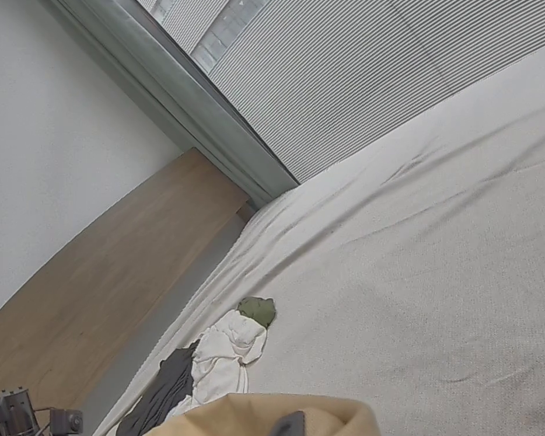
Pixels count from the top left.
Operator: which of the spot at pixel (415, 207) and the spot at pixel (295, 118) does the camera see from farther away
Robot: That's the spot at pixel (295, 118).
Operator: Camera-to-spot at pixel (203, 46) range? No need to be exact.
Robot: Maybe 1.4 m.
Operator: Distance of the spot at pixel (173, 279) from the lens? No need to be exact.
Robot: Close to 1.2 m.
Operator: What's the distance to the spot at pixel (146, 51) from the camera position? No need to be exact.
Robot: About 1.3 m from the camera.
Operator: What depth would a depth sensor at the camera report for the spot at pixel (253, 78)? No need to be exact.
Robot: That's 1.4 m.
